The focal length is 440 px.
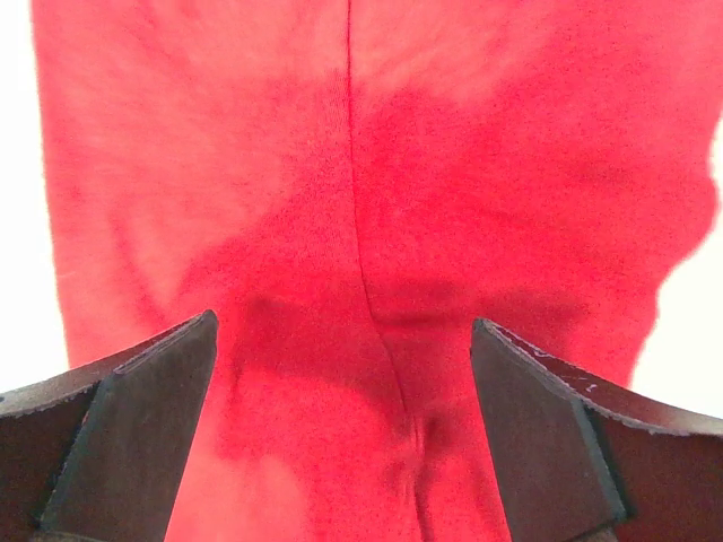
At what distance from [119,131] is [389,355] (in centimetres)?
13.8

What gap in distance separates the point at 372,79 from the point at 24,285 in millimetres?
161

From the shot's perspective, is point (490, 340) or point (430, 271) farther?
point (430, 271)

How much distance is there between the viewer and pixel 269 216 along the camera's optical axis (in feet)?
0.574

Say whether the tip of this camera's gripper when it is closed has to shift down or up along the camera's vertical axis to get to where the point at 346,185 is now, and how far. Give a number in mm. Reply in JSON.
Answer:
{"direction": "up", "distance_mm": 52}

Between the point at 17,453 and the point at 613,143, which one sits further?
the point at 613,143

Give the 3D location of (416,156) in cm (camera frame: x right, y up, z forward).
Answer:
(2.2, 4.6, 17.2)

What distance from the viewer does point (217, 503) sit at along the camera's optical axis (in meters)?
0.196

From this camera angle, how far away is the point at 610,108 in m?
0.174

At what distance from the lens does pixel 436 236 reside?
0.177 meters

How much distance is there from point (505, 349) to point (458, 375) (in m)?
0.077

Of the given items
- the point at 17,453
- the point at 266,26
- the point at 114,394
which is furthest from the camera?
the point at 266,26

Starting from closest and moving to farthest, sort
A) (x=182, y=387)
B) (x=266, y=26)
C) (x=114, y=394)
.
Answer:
(x=114, y=394) < (x=182, y=387) < (x=266, y=26)

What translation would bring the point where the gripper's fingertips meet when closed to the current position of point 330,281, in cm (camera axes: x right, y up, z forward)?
(-0.6, 1.5, 3.1)

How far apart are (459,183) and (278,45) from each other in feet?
0.283

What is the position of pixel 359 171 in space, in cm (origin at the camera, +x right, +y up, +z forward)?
(0.0, 4.0, 17.2)

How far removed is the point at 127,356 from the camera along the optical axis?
4.08 inches

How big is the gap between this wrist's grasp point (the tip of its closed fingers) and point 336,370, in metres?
0.045

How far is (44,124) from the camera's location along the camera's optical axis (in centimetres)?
16.6

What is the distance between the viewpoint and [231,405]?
191 millimetres

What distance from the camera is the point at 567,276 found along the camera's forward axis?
18.3cm

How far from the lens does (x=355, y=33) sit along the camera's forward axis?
0.544 feet

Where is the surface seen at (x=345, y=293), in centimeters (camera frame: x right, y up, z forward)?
(-0.6, -0.8, 18.1)

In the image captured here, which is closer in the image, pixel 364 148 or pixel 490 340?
pixel 490 340

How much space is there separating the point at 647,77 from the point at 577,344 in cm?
11.1

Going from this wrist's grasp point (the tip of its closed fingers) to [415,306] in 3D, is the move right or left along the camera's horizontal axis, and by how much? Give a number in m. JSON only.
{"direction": "right", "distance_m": 0.029}

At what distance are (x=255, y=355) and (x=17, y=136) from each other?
4.89 inches
